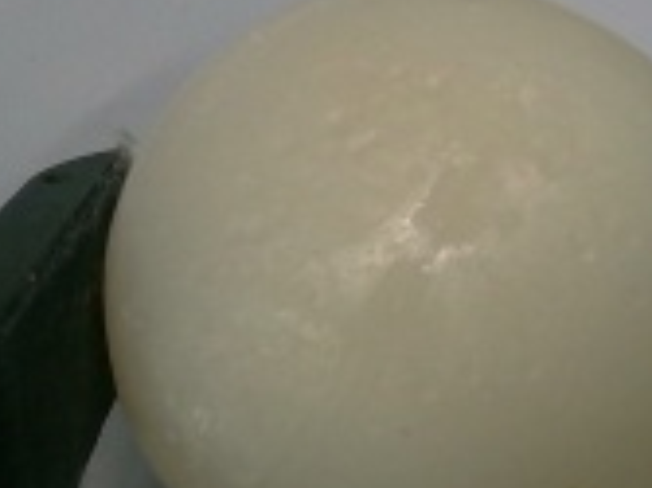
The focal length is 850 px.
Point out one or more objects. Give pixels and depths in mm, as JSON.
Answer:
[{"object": "smooth cream-white ball", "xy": [439, 290], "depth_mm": 71}]

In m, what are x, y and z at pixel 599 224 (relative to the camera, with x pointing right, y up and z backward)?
(0.024, 0.002, -0.073)

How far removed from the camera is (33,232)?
0.258 ft

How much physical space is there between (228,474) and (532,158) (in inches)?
1.47

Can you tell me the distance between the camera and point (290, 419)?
2.80 inches

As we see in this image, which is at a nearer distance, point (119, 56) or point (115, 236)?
point (115, 236)

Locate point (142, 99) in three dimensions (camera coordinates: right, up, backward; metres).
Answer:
(-0.027, 0.021, -0.124)

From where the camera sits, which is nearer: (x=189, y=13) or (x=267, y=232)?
(x=267, y=232)

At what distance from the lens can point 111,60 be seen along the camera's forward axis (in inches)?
4.97

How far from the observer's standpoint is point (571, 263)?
7.2cm

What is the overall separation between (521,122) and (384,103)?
0.49 inches

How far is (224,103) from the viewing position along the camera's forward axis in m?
0.082

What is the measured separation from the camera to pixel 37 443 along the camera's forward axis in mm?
73

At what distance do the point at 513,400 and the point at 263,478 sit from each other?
0.84 inches

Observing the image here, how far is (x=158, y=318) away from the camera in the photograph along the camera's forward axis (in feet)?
0.252

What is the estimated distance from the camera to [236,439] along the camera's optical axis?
7.2 centimetres

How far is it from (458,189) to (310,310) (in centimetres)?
1.6
